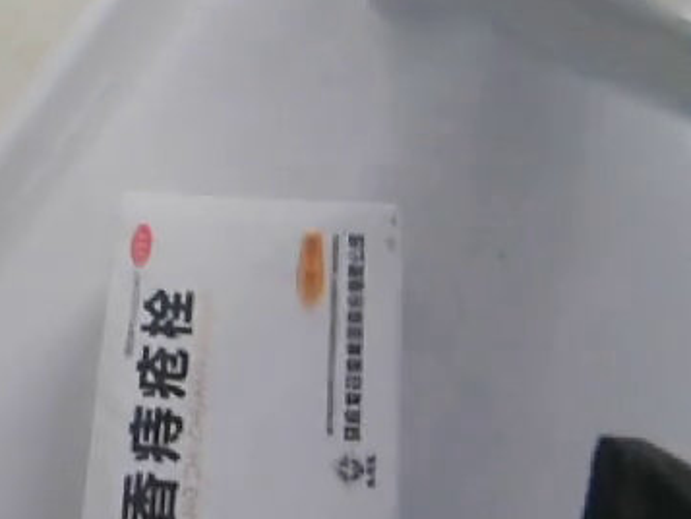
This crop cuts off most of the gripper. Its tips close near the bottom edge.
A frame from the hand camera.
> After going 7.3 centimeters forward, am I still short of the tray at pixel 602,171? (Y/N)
Y.
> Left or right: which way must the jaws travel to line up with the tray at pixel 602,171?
Right.
